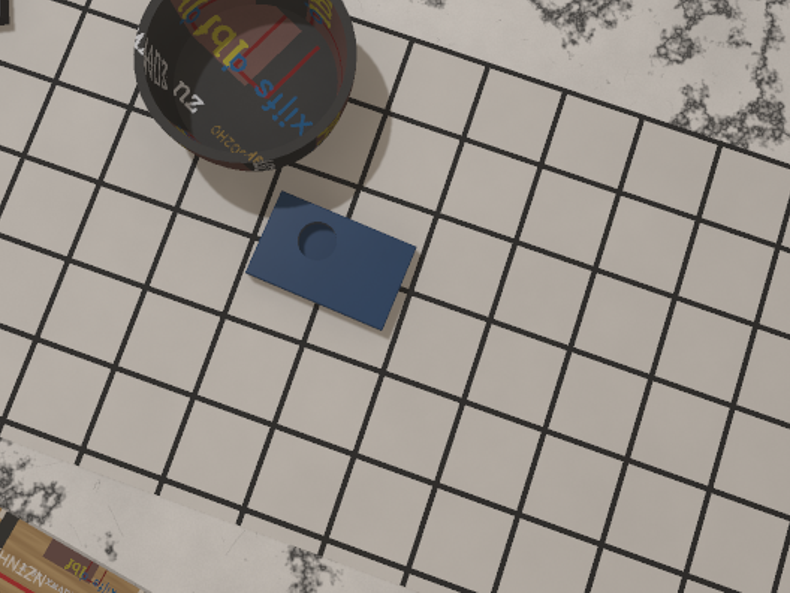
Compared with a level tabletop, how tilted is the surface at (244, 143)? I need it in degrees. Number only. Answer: 0
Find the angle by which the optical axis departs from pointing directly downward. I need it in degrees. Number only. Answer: 5
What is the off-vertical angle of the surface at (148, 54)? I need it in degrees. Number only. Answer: 7
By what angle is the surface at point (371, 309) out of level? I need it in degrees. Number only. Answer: 0
